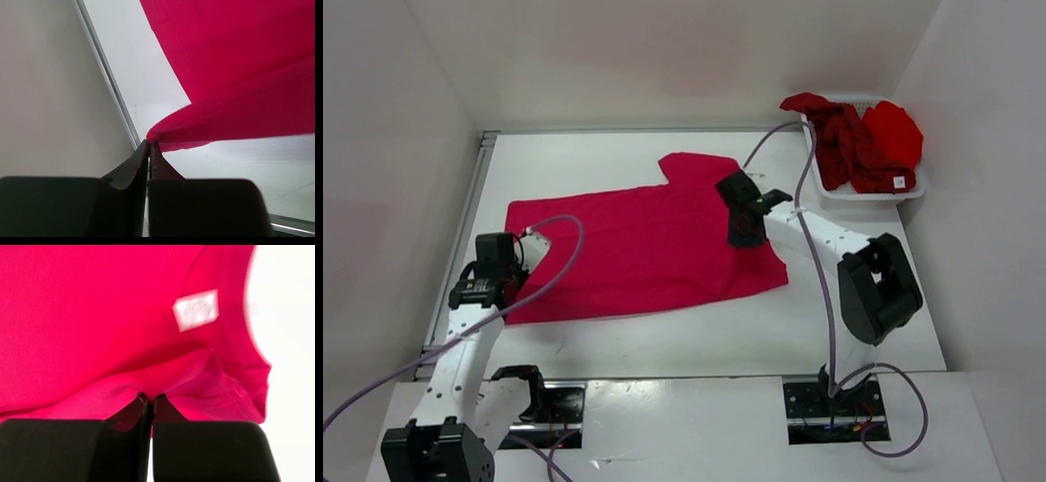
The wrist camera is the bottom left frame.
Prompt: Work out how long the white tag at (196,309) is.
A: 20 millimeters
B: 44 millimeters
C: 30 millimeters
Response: B

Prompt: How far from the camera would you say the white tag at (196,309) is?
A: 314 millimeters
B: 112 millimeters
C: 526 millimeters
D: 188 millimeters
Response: D

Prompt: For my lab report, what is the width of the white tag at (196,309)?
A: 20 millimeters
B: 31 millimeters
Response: B

